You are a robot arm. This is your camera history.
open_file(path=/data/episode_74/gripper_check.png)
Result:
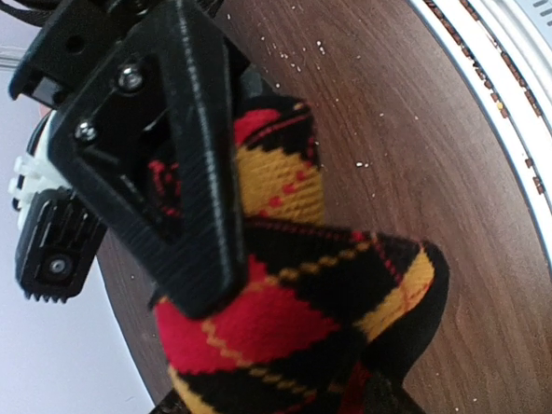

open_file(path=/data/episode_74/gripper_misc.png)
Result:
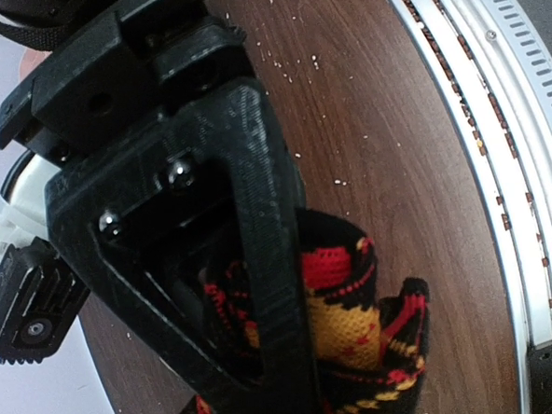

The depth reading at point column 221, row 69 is 6 centimeters.
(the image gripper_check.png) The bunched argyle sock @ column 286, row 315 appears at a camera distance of 6 centimeters.
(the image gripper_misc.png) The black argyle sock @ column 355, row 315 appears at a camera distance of 6 centimeters.
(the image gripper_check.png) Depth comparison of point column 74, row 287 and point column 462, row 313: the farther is point column 462, row 313.
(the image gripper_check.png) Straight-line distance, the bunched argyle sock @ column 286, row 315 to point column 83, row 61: 9 centimeters.
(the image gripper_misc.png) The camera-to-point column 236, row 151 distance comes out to 6 centimeters.
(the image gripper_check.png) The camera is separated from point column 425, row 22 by 24 centimeters.
